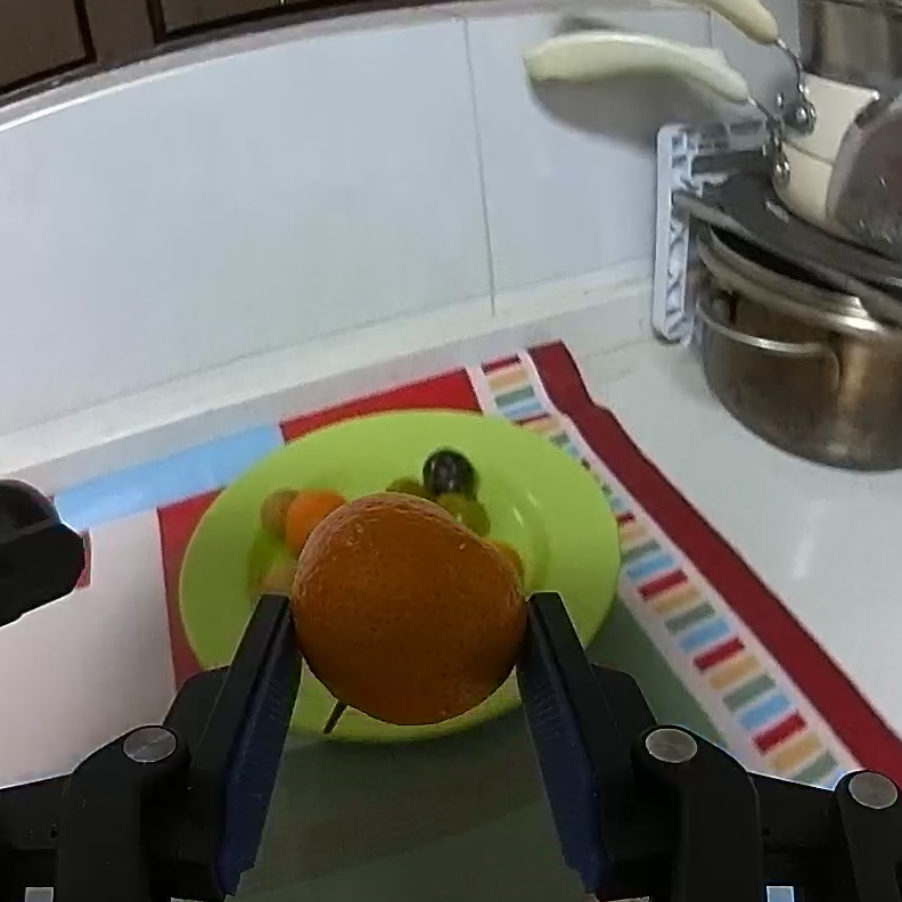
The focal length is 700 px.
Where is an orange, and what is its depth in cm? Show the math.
Position in the image: (410, 609)
Edge pixels: (299, 559), (512, 666)
Size in the image = √((512 - 299)² + (666 - 559)²) = 238 px
True size ≈ 3.7 cm
Depth = focal length × true size / size in the image = 700 × 3.7 / 238 = 10.9 cm
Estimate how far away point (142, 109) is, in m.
0.339
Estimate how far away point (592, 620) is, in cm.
29.3
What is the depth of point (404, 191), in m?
0.413
